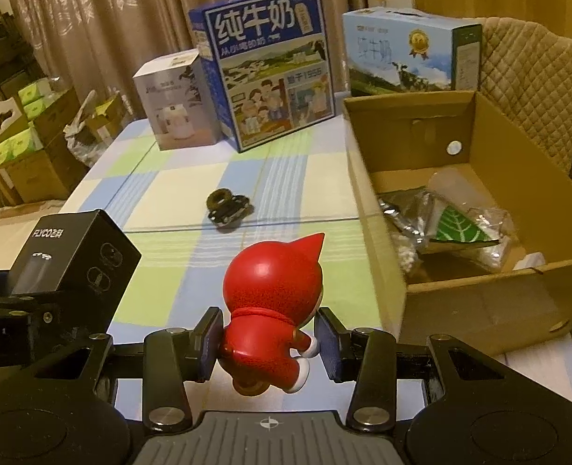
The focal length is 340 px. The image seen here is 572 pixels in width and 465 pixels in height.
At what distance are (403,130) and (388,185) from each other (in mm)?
86

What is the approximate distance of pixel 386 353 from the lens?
0.275ft

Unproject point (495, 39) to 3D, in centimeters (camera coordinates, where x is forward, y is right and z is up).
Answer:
(60.6, 48.7, 43.7)

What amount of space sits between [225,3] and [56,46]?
1.696 m

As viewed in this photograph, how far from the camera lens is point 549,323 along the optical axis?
0.249 m

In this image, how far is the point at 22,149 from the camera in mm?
1015

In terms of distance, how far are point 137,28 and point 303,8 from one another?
1.324 metres

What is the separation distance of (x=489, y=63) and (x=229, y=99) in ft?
1.951

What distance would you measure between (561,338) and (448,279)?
6.09 inches

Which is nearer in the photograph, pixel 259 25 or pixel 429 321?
pixel 429 321

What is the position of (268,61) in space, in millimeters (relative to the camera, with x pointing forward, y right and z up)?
(562, -28, 300)

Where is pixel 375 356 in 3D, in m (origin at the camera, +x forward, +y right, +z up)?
(0.083, 0.023, -0.031)

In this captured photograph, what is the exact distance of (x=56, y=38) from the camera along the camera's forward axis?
142.7 cm

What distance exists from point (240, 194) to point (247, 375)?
17.75 inches

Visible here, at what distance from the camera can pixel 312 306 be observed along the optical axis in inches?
5.19

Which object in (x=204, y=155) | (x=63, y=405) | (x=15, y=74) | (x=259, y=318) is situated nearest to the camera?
(x=63, y=405)

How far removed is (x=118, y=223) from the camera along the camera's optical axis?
547 millimetres

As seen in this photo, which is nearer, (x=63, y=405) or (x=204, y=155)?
(x=63, y=405)

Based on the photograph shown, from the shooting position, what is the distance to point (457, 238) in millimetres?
327

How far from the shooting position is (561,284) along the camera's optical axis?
21.2 centimetres

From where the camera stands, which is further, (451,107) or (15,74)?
(15,74)

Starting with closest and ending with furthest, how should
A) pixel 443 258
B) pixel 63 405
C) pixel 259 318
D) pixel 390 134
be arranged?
pixel 63 405, pixel 259 318, pixel 443 258, pixel 390 134

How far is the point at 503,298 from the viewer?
0.218 meters
